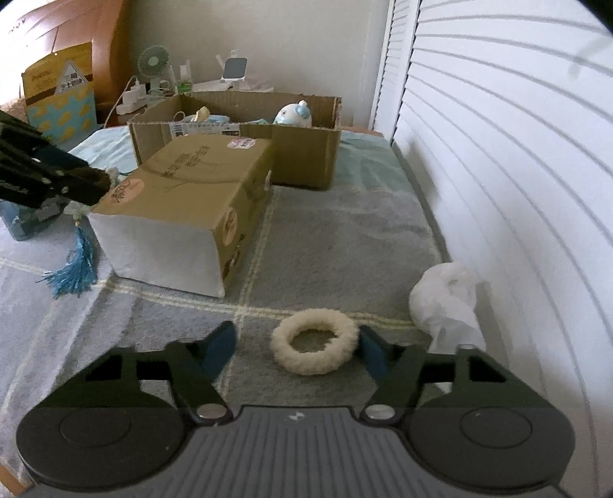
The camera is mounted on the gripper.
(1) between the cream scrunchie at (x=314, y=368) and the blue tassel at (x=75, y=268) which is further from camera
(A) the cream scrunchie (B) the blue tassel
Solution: (B) the blue tassel
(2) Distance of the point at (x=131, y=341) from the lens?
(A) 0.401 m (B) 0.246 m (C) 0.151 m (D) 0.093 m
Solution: (C) 0.151 m
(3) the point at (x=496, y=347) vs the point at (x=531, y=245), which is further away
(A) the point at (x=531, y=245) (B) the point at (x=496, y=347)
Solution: (B) the point at (x=496, y=347)
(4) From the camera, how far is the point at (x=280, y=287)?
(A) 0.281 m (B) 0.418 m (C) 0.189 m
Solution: (C) 0.189 m
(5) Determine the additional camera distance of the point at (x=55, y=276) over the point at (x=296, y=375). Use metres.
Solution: 0.034 m
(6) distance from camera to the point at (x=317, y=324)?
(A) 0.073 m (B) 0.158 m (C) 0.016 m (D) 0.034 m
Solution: (B) 0.158 m
